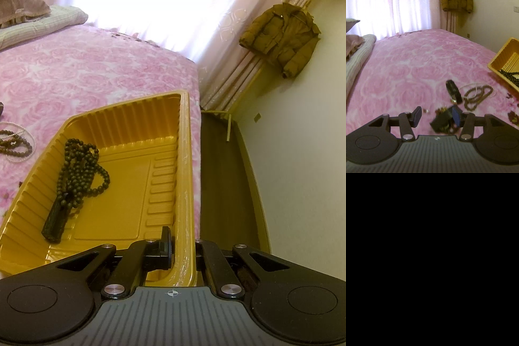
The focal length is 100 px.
pixel 468,13 depth from viewpoint: 139.8 cm
depth to the pink bedspread at 408,69: 41.6 cm
3D dist pixel 494,64 to the pink bedspread at 408,69: 35.8 cm
camera depth of pixel 494,64: 32.2 cm
measured distance pixel 482,11 to pixel 507,87: 166.2 cm
measured depth of pixel 473,105: 24.3 cm
pixel 404,97 distance from lens: 28.3 cm
deeper of pixel 511,99 and pixel 482,11: pixel 482,11
